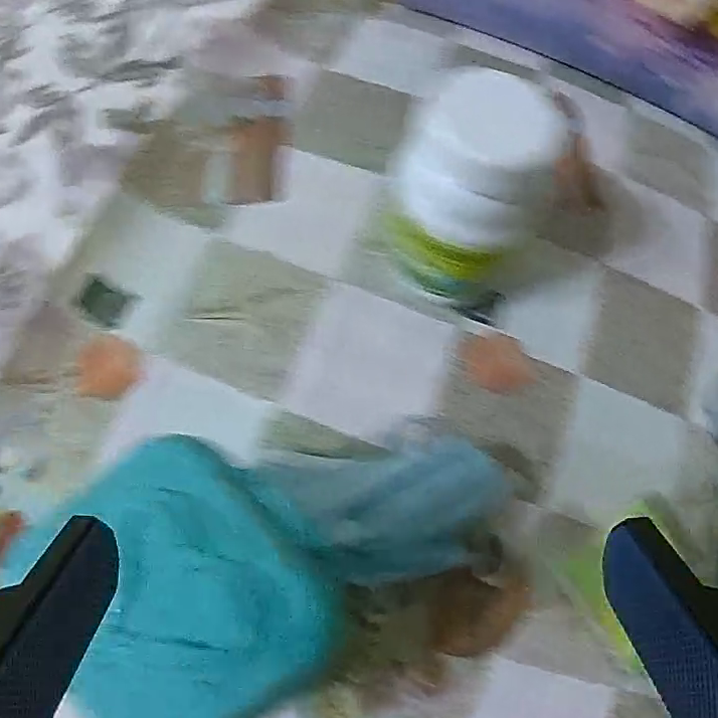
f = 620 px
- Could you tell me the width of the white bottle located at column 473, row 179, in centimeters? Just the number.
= 5.9
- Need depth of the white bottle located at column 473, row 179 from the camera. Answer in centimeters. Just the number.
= 20.5
